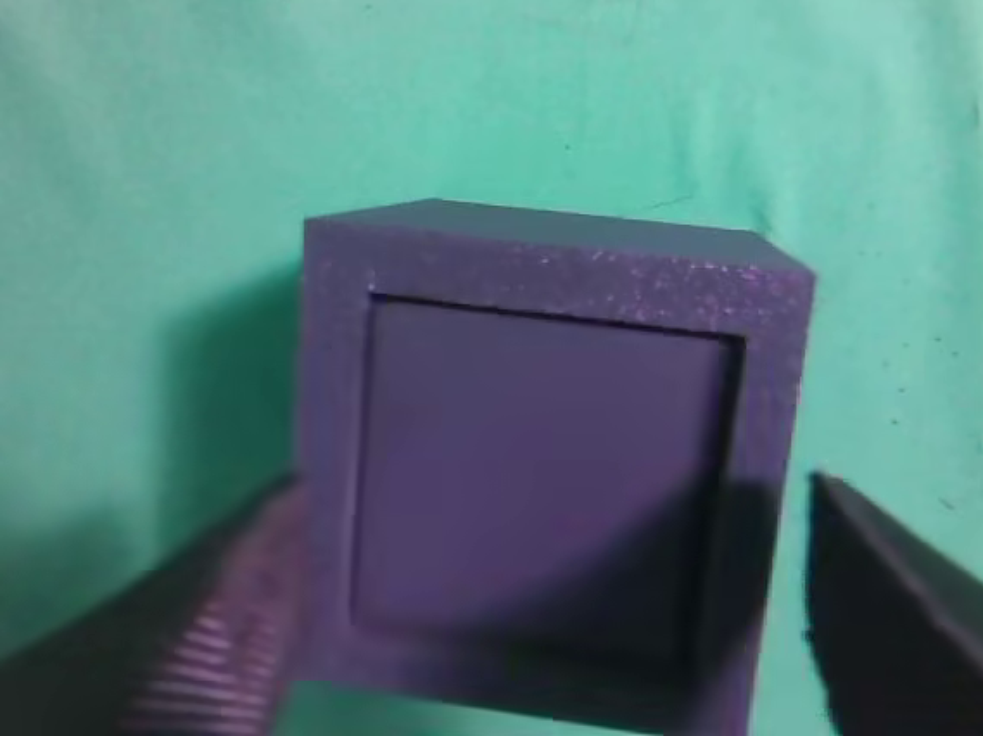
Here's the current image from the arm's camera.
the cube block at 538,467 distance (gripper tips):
1 inch
